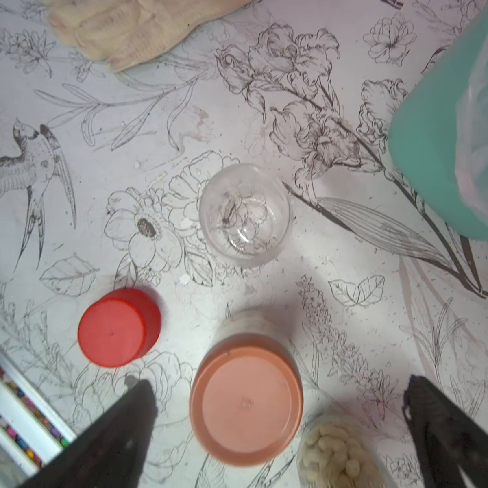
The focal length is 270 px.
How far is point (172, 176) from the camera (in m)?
0.304
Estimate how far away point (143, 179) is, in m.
0.302
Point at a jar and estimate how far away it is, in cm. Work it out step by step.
Pixel: (245, 392)
Opposite edges: (191, 388), (301, 388)
Apparent size = 301 - 191 = 110 px
Actual size ≈ 7.8 cm
Distance from the camera = focal length · actual size / apparent size = 270 · 7.8 / 110 = 19.1 cm
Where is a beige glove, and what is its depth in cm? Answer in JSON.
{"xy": [123, 33], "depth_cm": 29.5}
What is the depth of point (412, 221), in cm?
32.6
